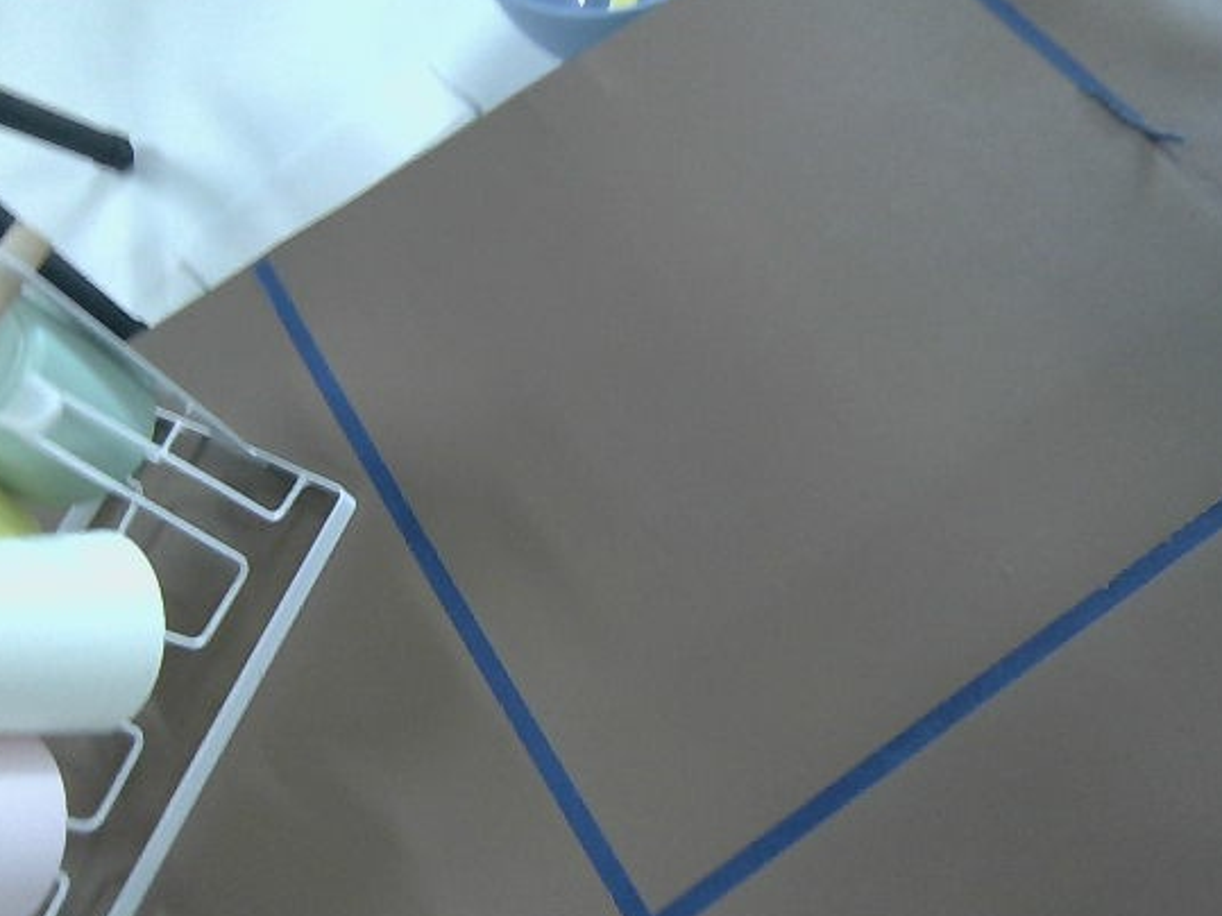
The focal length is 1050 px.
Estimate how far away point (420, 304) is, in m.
0.544
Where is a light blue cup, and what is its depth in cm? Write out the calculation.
Pixel: (30, 361)
Endpoints: (0, 484), (104, 347)
Apparent size = sqrt((104 - 0)**2 + (484 - 347)**2) = 172 px
True size ~ 6.4 cm
Distance = focal length * true size / apparent size = 1050 * 6.4 / 172 = 39.1 cm
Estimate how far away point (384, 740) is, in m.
0.462
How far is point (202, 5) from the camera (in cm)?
79.6
